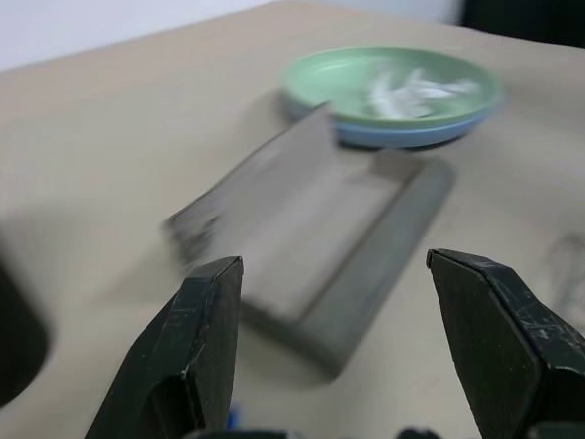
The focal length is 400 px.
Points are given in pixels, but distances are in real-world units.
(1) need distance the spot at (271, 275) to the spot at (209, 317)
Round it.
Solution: 14 centimetres.
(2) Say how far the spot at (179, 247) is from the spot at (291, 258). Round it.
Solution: 7 centimetres.
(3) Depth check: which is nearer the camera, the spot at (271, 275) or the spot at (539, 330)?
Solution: The spot at (539, 330).
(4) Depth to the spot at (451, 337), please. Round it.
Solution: 9 centimetres.
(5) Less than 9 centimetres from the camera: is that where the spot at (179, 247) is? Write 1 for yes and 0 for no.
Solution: 0
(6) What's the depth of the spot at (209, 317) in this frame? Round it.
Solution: 7 centimetres.
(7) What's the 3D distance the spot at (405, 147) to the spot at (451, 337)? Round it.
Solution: 23 centimetres.
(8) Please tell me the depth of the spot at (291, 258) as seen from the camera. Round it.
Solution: 21 centimetres.
